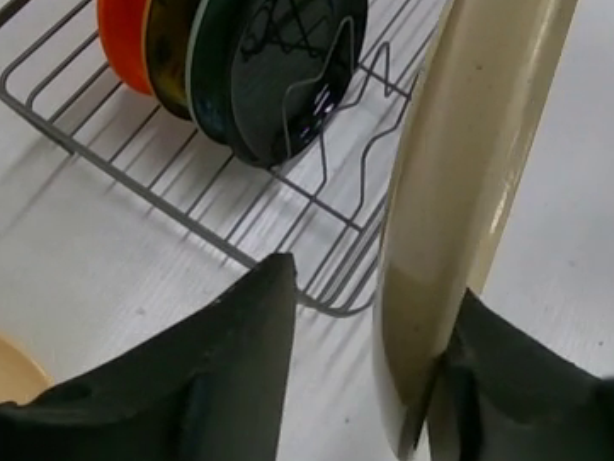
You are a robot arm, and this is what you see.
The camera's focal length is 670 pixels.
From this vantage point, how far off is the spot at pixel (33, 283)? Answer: about 17.0in
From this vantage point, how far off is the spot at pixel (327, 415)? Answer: about 17.0in
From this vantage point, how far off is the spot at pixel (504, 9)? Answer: about 3.4in
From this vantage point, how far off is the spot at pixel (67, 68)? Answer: about 18.7in
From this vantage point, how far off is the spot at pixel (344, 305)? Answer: about 17.9in
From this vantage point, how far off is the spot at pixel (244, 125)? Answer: about 15.7in
